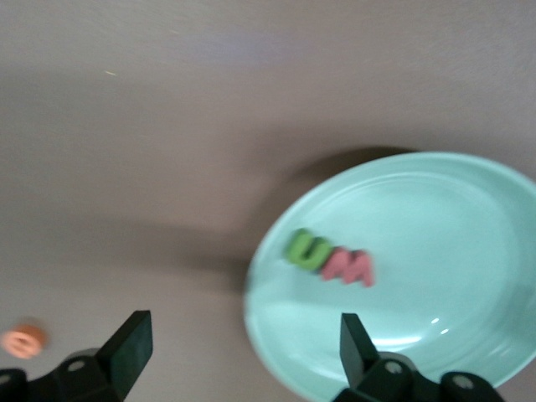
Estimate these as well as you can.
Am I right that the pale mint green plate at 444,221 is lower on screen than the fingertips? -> No.
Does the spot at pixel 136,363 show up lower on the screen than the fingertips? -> Yes.
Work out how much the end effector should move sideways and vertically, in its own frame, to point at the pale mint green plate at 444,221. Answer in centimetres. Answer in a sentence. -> Move the gripper 12.1 centimetres right and 4.3 centimetres up.
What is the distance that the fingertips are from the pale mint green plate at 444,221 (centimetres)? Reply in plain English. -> Distance from the fingertips to the pale mint green plate at 444,221: 13.5 centimetres.
